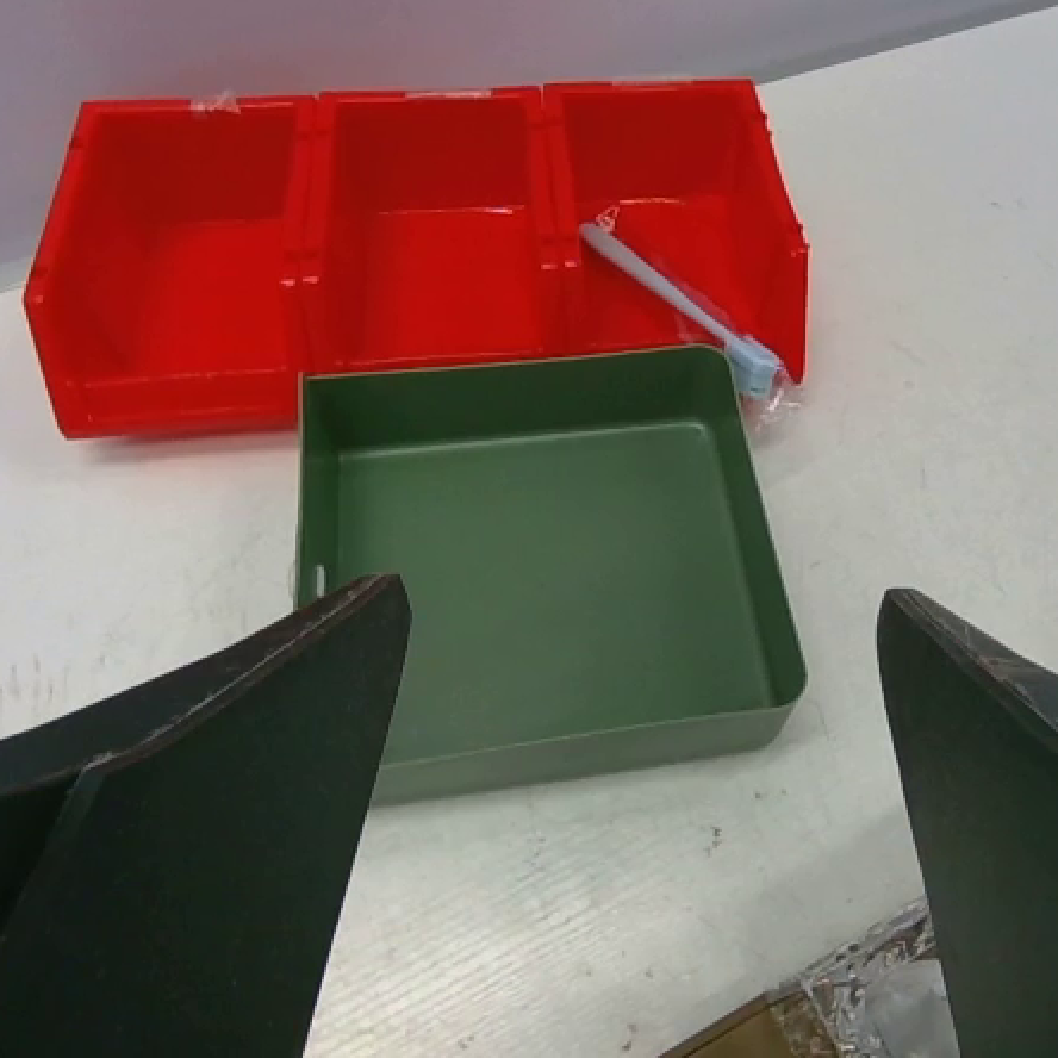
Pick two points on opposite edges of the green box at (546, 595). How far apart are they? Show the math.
Physical size ≈ 18.9 cm
Opposite edges: (515, 364), (570, 775)
Size in the image = sqrt((570 - 515)^2 + (775 - 364)^2) = 415 px
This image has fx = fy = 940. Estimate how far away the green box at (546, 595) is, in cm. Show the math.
Distance from the camera = focal length * physical size / size in the image = 940 * 18.9 / 415 = 42.8 cm
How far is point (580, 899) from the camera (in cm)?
37.2
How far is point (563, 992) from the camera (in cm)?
35.4
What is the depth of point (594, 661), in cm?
42.4
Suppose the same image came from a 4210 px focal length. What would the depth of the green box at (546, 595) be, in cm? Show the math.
Distance from the camera = focal length * physical size / size in the image = 4210 * 18.9 / 415 = 191.7 cm
